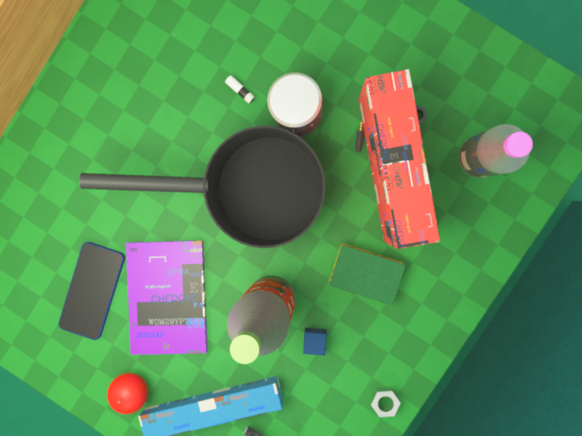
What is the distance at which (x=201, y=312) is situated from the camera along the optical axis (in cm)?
87.1

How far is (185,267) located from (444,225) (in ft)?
1.327

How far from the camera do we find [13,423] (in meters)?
1.659

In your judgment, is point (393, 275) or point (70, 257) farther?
point (70, 257)

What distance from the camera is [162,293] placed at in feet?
2.867

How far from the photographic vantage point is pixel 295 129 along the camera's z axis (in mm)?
784

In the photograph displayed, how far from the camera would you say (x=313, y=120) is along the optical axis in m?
0.775

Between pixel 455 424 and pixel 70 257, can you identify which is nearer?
pixel 70 257

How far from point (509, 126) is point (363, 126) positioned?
21.9cm

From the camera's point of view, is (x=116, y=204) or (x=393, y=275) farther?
(x=116, y=204)

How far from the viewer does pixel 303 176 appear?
863 mm

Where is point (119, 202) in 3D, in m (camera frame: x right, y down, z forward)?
(-0.271, -0.025, 0.885)

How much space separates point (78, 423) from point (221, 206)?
1126 mm

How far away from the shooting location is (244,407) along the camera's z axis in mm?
843

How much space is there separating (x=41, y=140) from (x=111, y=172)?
0.410 feet

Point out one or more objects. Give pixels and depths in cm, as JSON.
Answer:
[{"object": "box", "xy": [212, 408], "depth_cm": 84.6}, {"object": "bottle", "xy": [260, 318], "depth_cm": 64.5}, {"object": "sponge", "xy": [367, 274], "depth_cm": 83.4}, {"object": "nut", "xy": [385, 410], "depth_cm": 85.6}]

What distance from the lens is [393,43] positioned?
854 millimetres

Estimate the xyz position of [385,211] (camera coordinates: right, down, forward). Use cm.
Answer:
(12.8, -0.9, 75.7)
